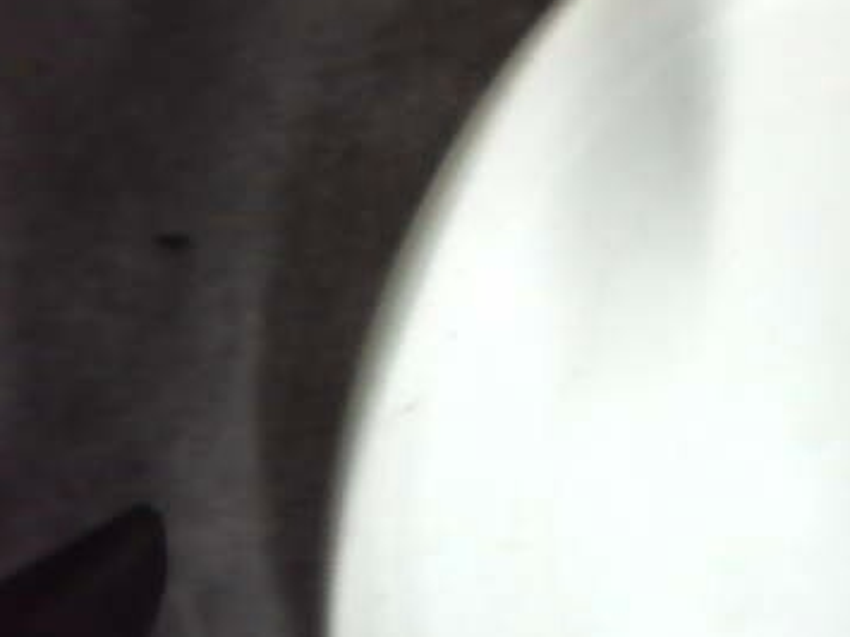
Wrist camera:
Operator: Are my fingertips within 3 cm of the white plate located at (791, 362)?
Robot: nope
